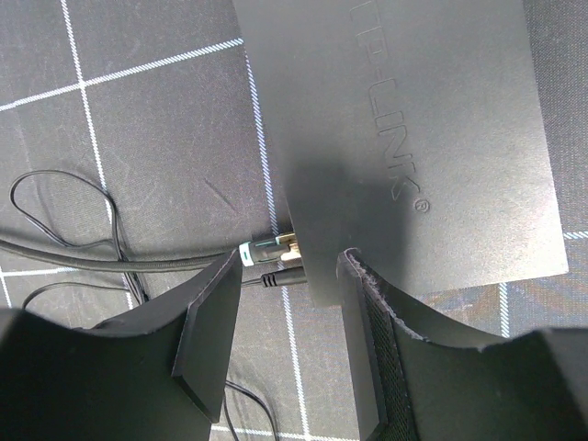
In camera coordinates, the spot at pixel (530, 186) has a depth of 127 mm.
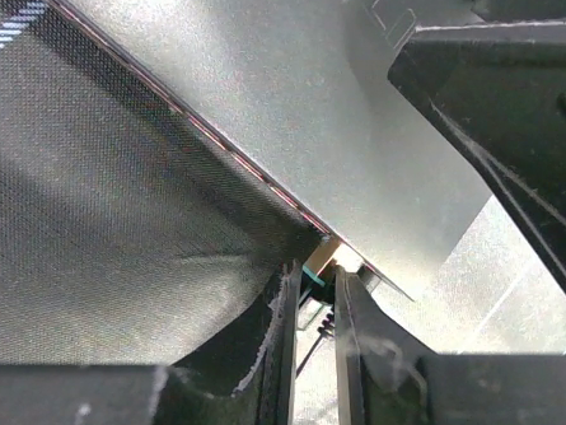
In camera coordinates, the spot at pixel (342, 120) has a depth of 121 mm.
